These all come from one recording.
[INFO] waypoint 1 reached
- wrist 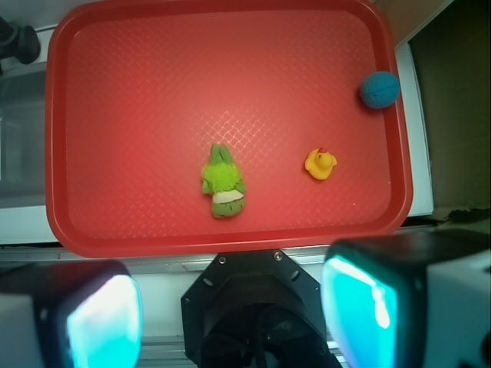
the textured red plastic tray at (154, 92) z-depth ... 287 mm
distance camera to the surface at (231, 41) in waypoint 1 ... 292 mm
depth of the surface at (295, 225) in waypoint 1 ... 282 mm
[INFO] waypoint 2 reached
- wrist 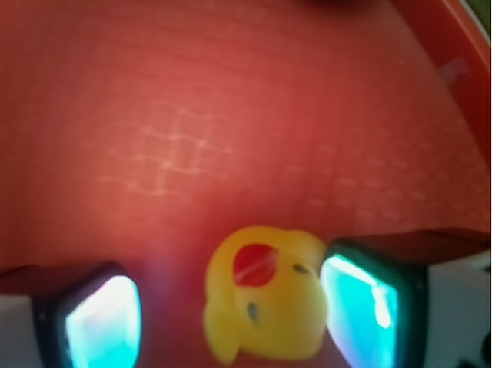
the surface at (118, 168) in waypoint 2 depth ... 85 mm
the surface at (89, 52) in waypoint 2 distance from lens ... 86 mm
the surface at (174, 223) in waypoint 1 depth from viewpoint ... 278 mm
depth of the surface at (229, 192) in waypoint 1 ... 265 mm
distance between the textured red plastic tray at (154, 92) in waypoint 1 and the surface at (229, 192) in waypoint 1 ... 145 mm
